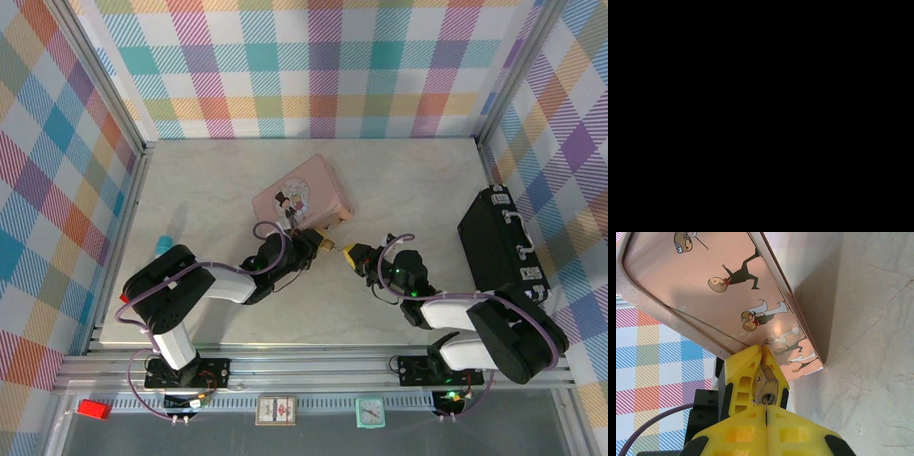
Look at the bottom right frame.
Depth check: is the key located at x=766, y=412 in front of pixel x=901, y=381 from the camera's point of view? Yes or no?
yes
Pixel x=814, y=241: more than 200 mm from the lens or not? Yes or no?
yes
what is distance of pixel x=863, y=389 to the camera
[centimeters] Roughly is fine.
20 cm
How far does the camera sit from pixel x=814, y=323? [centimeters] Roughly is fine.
29 cm
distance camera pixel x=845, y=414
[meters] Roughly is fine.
0.23 m
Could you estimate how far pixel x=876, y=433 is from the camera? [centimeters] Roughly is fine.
18 cm
